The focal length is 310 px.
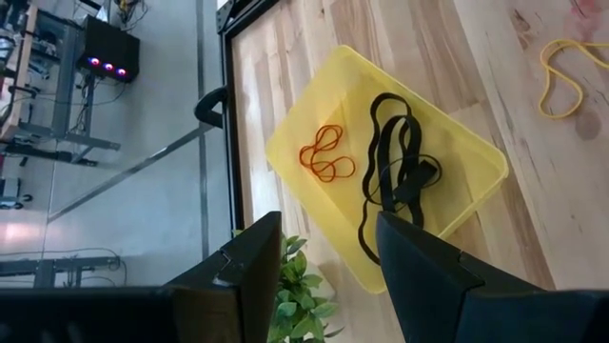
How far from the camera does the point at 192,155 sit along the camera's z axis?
2.306 m

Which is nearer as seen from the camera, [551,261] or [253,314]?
[253,314]

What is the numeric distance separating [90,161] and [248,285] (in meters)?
4.329

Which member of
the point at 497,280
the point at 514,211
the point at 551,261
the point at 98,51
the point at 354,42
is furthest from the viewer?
the point at 98,51

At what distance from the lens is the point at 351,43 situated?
1.520 feet

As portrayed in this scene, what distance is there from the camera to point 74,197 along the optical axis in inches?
146.57

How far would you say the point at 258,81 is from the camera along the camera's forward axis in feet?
1.921

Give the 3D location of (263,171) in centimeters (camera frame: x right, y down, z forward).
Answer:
(-7.6, -0.6, 53.8)

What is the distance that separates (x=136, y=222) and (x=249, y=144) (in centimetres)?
256.1

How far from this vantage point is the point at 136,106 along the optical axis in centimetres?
305.3

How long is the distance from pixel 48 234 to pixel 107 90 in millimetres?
2107

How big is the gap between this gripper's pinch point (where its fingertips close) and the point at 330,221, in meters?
0.327

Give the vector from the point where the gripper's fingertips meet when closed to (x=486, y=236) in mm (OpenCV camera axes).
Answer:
(176, 46, 207)

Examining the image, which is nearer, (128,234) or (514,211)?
(514,211)

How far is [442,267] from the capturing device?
0.219 ft

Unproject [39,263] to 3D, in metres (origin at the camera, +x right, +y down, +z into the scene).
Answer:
(-2.105, 0.702, 2.400)

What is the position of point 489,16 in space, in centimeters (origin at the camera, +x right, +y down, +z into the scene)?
(20.8, -17.9, 34.6)

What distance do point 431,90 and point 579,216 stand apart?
0.644 ft

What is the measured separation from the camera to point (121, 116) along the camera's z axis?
3247mm

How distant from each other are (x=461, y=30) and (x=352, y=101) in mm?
158

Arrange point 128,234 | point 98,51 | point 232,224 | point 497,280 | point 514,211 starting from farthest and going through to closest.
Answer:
point 98,51
point 128,234
point 232,224
point 514,211
point 497,280

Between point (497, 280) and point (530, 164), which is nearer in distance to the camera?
point (497, 280)

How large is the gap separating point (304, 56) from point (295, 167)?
191 mm

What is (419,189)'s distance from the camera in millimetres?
348

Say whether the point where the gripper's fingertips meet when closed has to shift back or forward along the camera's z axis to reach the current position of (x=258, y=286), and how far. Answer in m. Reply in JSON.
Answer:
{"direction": "back", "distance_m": 0.038}

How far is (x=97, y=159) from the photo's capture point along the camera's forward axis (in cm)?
347.4

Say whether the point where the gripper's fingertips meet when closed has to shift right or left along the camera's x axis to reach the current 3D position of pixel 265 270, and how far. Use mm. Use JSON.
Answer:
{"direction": "left", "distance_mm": 21}
